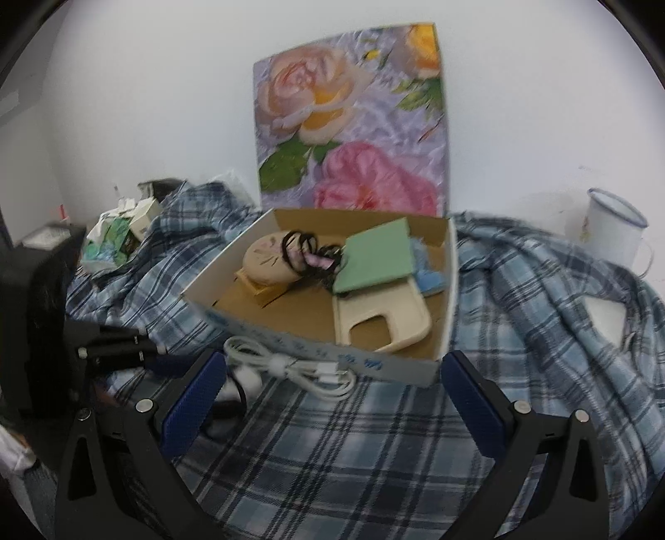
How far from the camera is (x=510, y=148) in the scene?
0.266 meters

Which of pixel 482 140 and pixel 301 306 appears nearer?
pixel 301 306

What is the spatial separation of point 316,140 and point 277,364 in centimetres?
29.9

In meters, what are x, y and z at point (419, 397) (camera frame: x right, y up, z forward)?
(0.061, -0.083, 0.156)

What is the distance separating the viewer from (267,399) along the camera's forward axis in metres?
0.175

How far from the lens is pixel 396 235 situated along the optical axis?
0.778 feet

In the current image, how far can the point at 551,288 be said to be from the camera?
165 millimetres

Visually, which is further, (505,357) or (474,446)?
(505,357)

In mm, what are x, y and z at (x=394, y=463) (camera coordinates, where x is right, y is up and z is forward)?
(39, -114, 123)

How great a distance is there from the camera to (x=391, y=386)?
0.168 m

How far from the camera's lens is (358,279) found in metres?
0.213

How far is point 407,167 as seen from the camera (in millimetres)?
290

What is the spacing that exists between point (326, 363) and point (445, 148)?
0.895ft

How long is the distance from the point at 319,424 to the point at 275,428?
0.031 meters

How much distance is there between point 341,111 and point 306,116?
0.055 meters

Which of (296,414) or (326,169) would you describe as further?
(326,169)

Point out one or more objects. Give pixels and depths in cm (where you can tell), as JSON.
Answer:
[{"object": "white enamel mug", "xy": [615, 233]}, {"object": "floral board", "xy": [353, 121], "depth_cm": 29.2}, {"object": "box", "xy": [374, 362], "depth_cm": 15.8}]

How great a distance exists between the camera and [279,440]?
0.147 metres
